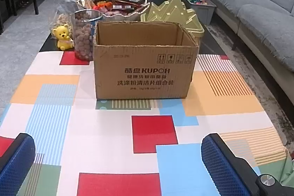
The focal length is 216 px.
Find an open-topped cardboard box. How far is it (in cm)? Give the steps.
Pixel: (145, 65)
Edges: (93, 60), (195, 60)
Apparent span = 195 - 93 = 102 px
Real span ~ 22.8 cm
Distance = focal length * real span / apparent span = 216 * 22.8 / 102 = 48.3 cm
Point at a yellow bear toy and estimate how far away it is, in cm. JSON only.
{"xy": [63, 37], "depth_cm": 70.5}
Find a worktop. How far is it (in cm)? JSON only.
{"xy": [121, 146], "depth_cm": 42.6}
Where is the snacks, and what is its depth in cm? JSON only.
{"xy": [117, 4], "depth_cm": 75.0}
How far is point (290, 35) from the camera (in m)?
0.882
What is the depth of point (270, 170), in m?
0.349
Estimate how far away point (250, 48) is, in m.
1.282
